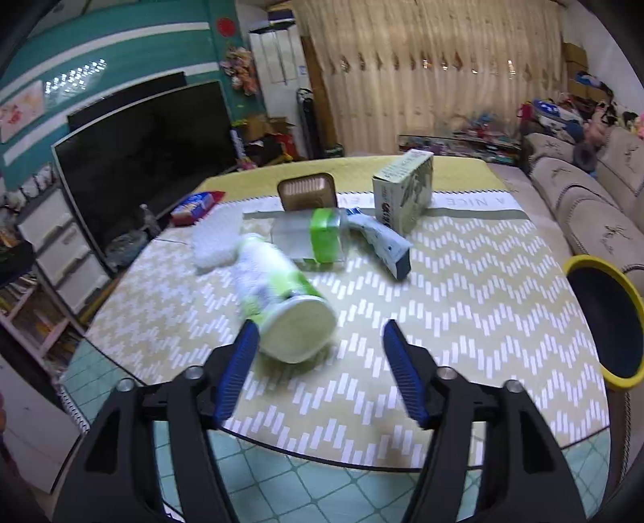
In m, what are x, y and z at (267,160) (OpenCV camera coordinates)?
(-0.463, -0.913, 2.022)

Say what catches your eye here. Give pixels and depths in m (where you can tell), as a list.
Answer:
- bottle [282, 298]: 0.145 m
- white foam sheet [215, 241]: 0.300 m
- flattened carton [382, 241]: 0.226 m
- green band [318, 237]
- upright box [403, 189]: 0.239 m
- brown tub [308, 191]: 0.278 m

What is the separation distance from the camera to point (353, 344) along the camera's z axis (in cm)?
18.1

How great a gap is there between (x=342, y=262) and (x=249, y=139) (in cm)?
209.5

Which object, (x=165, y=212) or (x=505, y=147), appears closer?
(x=165, y=212)

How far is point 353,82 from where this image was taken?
2.197 metres

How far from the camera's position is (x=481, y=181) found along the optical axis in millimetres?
324

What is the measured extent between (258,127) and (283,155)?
0.384m

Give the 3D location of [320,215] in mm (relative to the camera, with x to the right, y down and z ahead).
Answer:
(1, -49, 245)

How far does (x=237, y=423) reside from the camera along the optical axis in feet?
0.471

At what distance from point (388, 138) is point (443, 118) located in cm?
70.0

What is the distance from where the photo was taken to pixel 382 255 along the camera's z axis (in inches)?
9.22

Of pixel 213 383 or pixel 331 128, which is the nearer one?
pixel 213 383

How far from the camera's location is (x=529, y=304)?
0.533 feet

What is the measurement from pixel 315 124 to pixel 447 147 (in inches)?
52.43

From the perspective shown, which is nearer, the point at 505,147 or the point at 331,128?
the point at 505,147

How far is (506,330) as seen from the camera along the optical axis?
6.03 inches

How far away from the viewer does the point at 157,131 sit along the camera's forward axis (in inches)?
49.57
